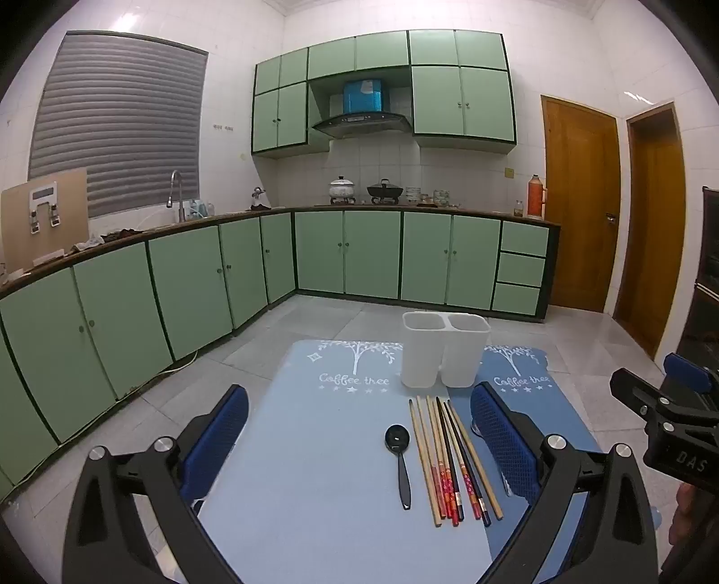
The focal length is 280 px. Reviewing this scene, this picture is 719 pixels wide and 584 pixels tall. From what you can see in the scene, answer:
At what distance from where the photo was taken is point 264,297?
2012mm

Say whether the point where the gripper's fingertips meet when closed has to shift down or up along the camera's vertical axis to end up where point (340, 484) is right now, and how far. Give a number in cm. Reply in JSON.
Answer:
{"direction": "down", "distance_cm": 19.2}

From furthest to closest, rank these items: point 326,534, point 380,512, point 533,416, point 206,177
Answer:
1. point 206,177
2. point 533,416
3. point 380,512
4. point 326,534

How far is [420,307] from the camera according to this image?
7.035 ft

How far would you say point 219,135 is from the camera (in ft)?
6.015

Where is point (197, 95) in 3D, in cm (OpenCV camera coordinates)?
(-132.0, -171.5, 144.6)

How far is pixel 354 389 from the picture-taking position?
0.480 metres

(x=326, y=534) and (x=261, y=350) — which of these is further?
(x=261, y=350)

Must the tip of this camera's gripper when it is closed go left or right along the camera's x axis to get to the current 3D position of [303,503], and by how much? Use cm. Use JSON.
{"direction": "left", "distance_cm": 6.8}

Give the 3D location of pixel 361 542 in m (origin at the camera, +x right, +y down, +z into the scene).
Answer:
(0.002, 0.258, 0.217)

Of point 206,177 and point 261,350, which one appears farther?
point 206,177

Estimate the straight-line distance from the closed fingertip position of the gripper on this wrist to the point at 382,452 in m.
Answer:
0.278

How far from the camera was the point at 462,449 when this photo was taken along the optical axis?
1.106ft

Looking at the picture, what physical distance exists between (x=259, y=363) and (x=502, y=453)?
4.977ft

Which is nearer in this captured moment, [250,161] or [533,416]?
[533,416]

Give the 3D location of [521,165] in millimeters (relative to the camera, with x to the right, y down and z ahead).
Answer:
(1435, -1243, 1895)

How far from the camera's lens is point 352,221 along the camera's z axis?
6.847ft

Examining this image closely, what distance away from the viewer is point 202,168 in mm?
1771

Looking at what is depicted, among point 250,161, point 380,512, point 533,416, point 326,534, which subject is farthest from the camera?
point 250,161

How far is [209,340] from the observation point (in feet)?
4.958

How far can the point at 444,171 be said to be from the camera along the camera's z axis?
2.169 m

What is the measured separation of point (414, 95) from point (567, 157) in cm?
148.4

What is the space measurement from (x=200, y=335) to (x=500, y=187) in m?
2.581

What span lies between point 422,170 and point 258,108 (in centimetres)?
171.1

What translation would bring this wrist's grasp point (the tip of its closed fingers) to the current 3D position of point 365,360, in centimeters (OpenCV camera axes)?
(1.3, 8.1, 43.7)

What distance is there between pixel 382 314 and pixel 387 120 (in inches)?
59.90

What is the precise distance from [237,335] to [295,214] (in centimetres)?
113.6
